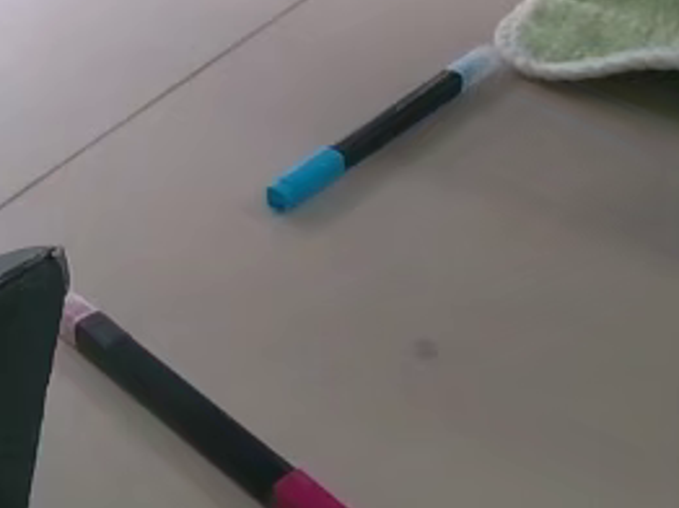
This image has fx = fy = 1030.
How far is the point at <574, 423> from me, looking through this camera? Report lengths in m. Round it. 0.25 m.
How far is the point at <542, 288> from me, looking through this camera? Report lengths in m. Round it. 0.30 m.
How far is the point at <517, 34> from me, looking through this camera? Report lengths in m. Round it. 0.42 m.
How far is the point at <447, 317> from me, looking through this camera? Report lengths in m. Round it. 0.29 m.
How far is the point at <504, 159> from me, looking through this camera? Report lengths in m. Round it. 0.36 m.
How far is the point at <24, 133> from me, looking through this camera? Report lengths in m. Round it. 0.37 m.
